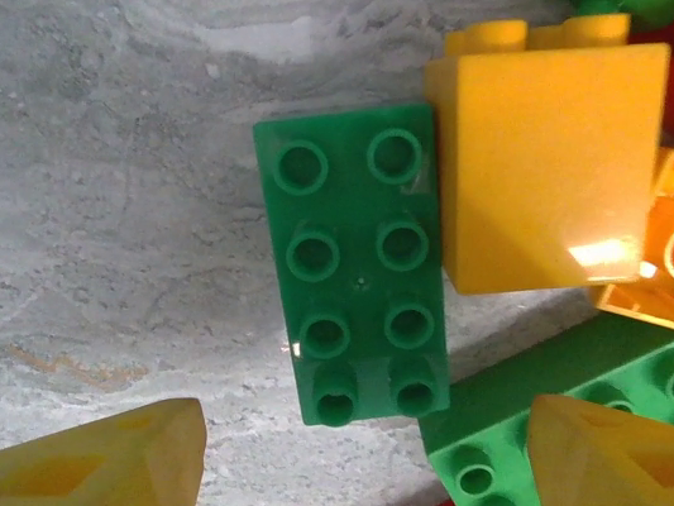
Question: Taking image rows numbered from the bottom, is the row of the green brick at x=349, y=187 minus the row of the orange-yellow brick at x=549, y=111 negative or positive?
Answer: Negative

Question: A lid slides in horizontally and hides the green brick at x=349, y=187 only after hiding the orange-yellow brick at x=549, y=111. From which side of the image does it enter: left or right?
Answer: Right

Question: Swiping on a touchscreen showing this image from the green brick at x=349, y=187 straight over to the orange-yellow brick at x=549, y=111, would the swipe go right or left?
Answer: Right

